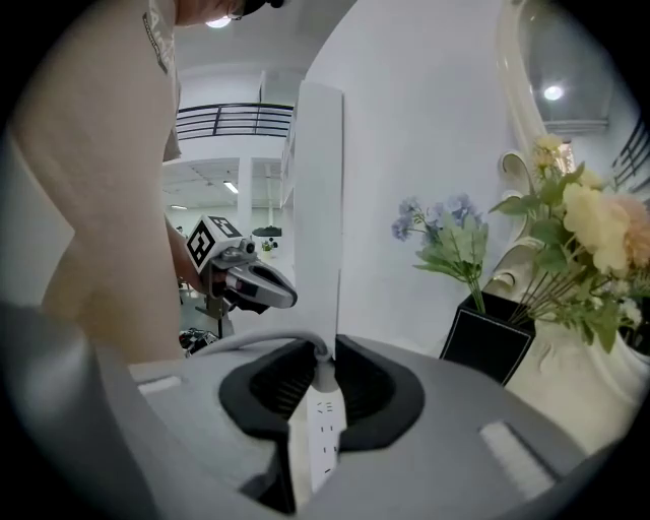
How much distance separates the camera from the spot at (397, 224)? around 10.6in
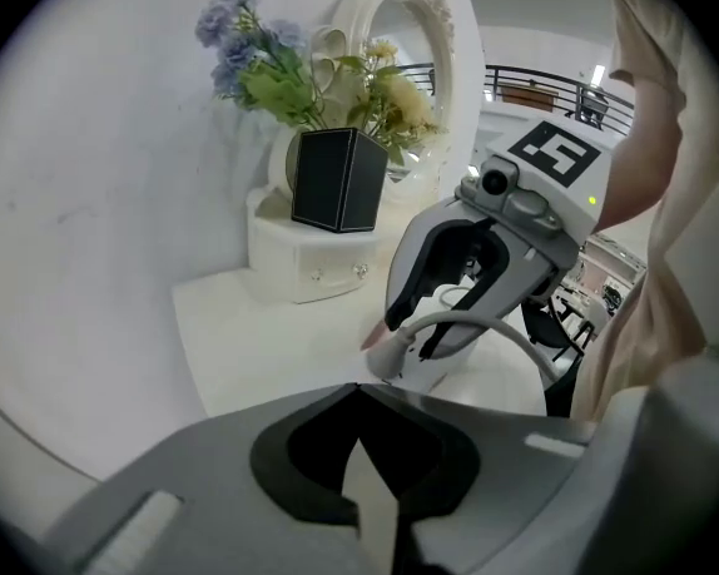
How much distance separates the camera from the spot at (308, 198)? around 8.9in
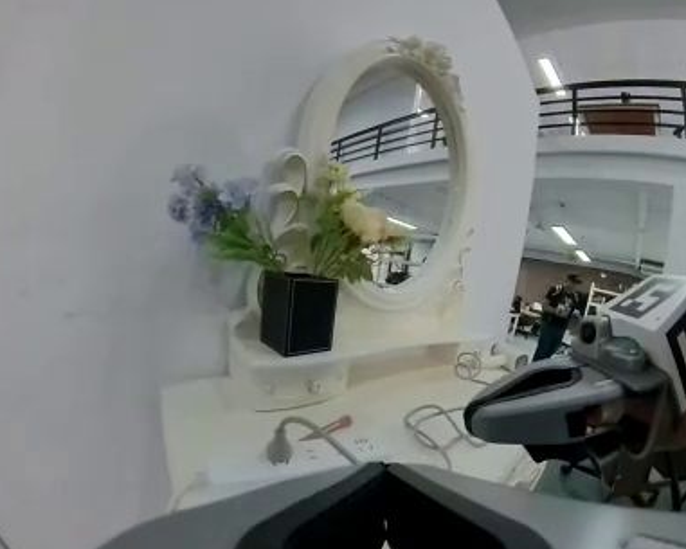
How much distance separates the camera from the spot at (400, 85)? around 25.6in
